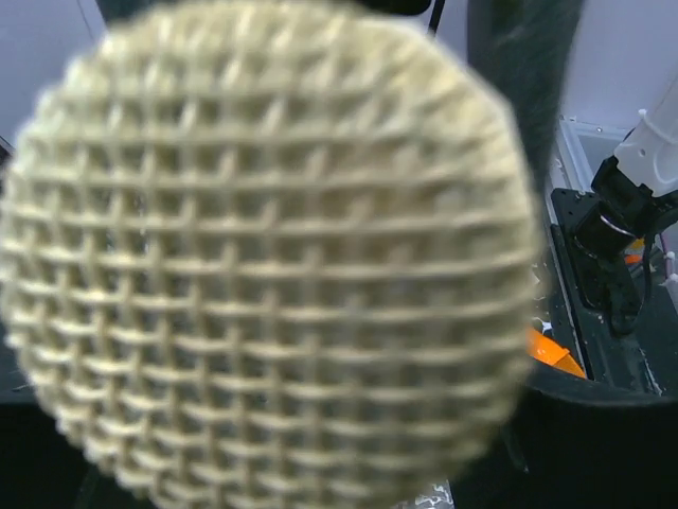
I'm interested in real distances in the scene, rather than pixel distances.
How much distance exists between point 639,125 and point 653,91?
1.242 ft

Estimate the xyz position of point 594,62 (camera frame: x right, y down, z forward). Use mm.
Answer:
(413, -306, 641)

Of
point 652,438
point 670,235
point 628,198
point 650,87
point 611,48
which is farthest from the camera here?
point 650,87

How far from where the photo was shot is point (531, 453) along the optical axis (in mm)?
65

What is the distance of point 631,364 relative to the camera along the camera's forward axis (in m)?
0.45

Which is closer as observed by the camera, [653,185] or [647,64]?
[653,185]

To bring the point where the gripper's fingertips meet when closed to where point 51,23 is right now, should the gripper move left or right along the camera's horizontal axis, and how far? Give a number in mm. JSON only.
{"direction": "left", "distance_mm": 410}

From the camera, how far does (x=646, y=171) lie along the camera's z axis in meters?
0.42

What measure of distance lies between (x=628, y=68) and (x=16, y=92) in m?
0.90

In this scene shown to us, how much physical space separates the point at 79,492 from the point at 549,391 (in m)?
0.07

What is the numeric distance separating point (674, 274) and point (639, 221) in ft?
0.47

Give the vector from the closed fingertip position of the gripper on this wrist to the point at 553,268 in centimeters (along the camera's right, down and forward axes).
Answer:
(28.5, -0.4, 37.5)

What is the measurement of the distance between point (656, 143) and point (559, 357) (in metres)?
0.23

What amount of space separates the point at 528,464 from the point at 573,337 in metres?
0.48

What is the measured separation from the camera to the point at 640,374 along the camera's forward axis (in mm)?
445

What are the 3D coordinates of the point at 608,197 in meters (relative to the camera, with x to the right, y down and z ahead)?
(0.320, -0.069, 0.473)

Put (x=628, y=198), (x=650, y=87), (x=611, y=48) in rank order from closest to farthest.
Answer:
(x=628, y=198), (x=611, y=48), (x=650, y=87)

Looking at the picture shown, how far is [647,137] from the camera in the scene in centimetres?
39.7

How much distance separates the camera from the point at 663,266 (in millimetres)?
539

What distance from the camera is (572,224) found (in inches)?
22.04

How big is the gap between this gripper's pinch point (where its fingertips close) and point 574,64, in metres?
0.71

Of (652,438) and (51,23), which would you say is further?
(51,23)

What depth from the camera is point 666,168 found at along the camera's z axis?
15.77 inches

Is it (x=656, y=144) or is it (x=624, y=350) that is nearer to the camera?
(x=656, y=144)

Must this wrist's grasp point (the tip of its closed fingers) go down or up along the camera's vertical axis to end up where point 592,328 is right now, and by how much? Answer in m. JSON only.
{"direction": "down", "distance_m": 0.063}

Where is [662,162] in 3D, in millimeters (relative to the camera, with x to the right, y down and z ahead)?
(324, -93, 400)

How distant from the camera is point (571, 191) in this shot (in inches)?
23.71
